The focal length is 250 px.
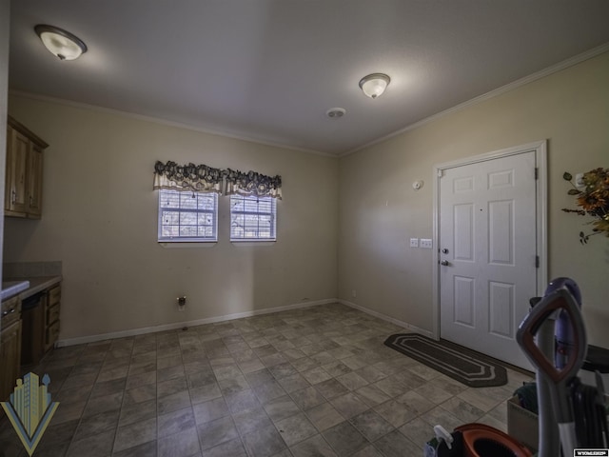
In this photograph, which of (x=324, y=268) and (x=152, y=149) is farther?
(x=324, y=268)

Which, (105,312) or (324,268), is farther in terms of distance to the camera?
(324,268)

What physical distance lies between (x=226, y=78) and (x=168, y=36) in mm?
605

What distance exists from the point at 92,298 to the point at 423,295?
4193mm

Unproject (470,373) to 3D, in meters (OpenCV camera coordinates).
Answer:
(1.60, 1.40, 2.44)

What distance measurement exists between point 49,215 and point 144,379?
220 cm

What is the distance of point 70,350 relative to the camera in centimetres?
284

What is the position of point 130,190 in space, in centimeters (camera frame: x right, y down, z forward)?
(-226, -49, 329)

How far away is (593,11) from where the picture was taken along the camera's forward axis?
5.65 feet

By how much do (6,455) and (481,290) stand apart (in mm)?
4015

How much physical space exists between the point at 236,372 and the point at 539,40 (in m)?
3.85

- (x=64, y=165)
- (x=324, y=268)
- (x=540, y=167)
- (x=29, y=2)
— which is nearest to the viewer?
(x=29, y=2)

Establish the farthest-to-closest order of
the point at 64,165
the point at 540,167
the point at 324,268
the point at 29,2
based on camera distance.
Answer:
the point at 324,268, the point at 64,165, the point at 540,167, the point at 29,2

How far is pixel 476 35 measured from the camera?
1.94 metres

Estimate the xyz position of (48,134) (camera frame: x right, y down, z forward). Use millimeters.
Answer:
(-2947, -1077, 2906)

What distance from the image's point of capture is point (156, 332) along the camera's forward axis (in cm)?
338

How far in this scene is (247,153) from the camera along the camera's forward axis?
4.07 metres

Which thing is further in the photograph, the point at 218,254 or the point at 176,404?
the point at 218,254

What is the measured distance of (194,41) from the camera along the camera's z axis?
6.72 feet

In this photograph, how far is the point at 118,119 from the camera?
127 inches

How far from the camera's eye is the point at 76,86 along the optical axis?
2.67 m

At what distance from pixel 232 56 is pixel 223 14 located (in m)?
0.42

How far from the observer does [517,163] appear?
2.55 meters
